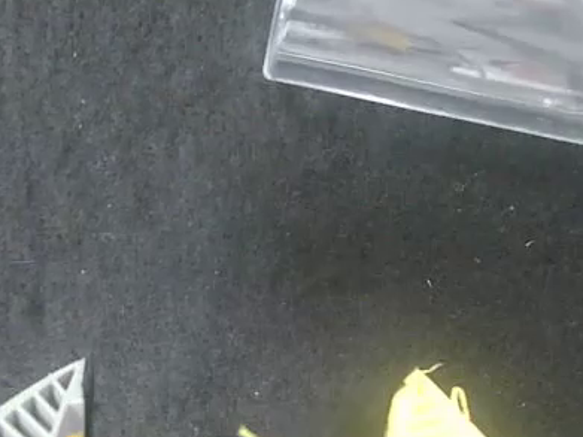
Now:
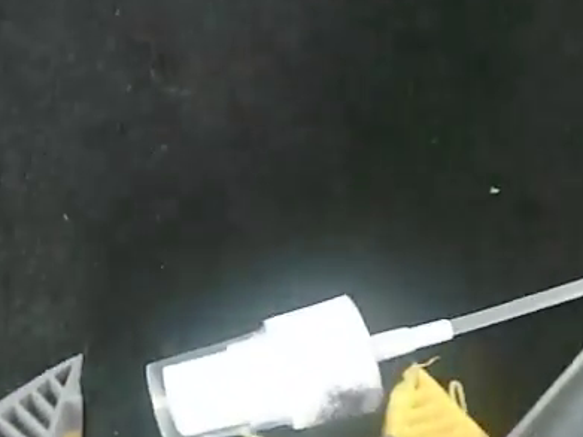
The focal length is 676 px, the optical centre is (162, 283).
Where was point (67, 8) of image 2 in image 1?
out of view
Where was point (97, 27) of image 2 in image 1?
out of view
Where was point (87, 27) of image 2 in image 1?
out of view
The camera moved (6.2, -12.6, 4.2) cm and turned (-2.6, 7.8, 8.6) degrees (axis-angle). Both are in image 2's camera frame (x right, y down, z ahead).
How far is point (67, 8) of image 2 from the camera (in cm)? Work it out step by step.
Match in image 1: out of view, so can't triangulate
Depth ≈ 13.1 cm
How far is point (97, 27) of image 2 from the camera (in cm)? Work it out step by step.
Match in image 1: out of view, so can't triangulate
Depth ≈ 13.1 cm
